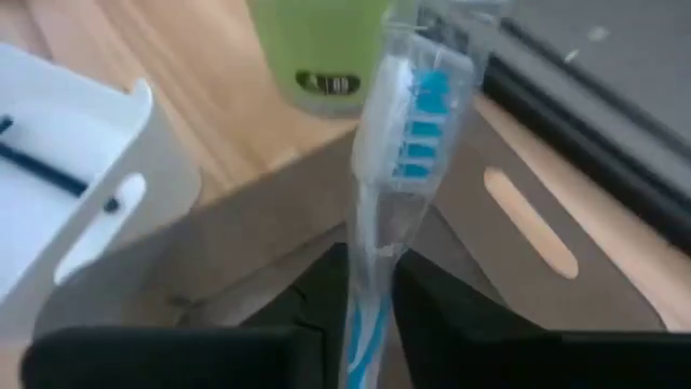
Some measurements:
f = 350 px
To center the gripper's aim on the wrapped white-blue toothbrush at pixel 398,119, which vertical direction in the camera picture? up
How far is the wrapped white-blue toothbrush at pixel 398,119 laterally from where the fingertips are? 3mm to the right
